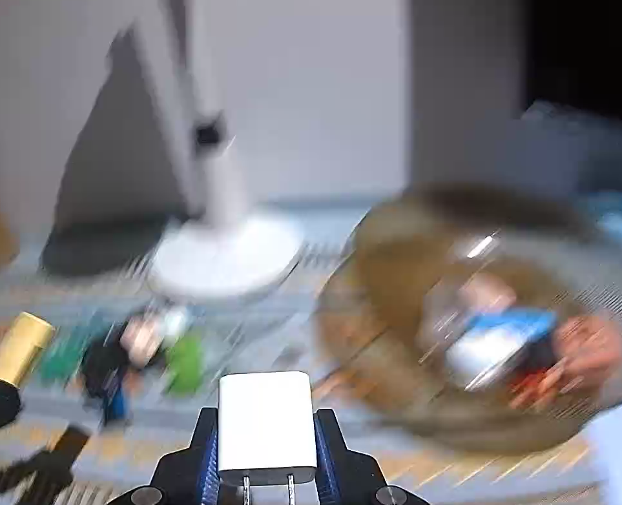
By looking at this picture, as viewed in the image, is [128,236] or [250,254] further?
[128,236]

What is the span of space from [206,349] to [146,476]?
0.394ft

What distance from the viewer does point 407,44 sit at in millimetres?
379

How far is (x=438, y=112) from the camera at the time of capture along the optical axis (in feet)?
1.37

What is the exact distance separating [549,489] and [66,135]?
61.8 centimetres

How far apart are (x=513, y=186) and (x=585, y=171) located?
0.11 m

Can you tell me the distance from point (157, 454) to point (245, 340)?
0.12 m

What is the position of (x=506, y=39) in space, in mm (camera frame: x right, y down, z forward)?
(220, -245, 360)

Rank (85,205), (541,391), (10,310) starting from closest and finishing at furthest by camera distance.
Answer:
1. (541,391)
2. (10,310)
3. (85,205)

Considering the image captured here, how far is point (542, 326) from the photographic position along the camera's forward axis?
0.924ft

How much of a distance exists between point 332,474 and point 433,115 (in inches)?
16.47

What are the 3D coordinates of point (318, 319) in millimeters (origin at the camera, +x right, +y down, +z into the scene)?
(7, 56, 331)

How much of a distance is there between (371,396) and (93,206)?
45.5 centimetres

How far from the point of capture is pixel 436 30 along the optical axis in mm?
367

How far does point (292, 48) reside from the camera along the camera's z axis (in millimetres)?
389

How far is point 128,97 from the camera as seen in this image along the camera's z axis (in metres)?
0.42

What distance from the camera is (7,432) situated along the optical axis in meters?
0.23

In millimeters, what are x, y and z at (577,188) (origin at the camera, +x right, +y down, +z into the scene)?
(355, -100, 442)

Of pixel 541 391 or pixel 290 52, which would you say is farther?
pixel 290 52

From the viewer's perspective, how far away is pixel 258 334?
0.32m

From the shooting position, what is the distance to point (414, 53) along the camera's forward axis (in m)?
0.38

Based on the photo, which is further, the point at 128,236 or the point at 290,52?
the point at 128,236

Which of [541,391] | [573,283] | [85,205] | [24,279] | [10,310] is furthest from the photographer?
[85,205]
